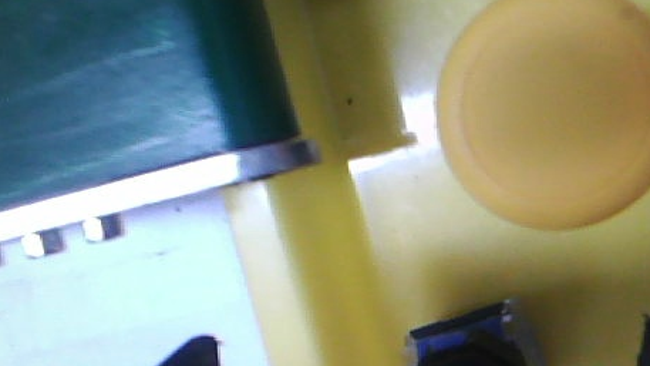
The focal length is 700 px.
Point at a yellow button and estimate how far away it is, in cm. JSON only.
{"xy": [561, 101], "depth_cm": 11.1}
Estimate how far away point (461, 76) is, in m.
0.113
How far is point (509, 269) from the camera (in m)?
0.193
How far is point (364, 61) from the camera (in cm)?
19.2
